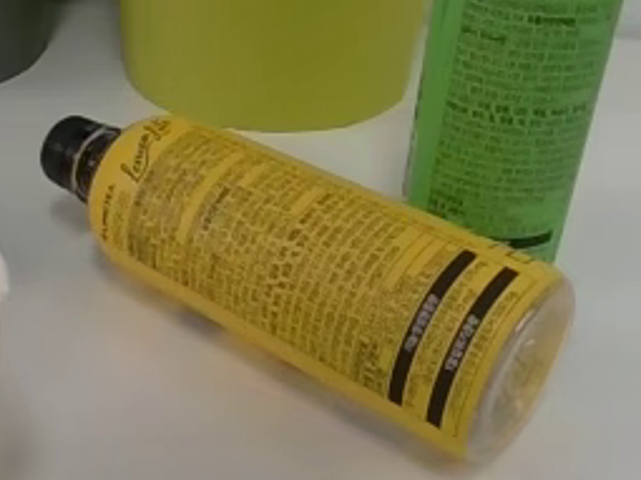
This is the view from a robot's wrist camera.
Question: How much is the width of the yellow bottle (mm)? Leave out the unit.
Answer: 58

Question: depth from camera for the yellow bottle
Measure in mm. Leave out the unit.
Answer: 274

